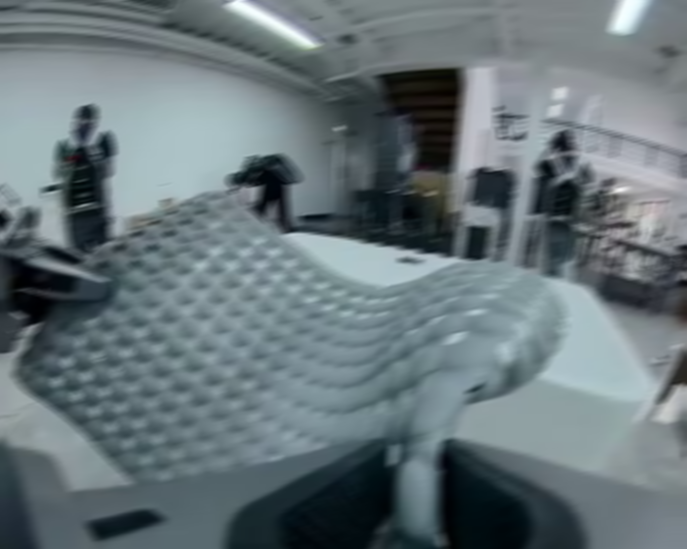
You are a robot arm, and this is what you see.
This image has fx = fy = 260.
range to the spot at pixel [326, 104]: 14.8 feet
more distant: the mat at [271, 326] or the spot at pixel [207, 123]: the spot at pixel [207, 123]
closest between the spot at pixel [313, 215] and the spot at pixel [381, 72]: the spot at pixel [381, 72]
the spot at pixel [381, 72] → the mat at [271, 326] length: 13.6 feet
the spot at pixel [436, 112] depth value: 12.2 feet
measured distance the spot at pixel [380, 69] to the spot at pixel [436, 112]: 3.7 feet
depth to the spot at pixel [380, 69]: 10.4 feet
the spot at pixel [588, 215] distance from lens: 7.3 feet
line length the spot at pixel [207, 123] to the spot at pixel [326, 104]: 7.2 feet
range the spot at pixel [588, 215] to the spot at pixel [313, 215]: 14.2 feet
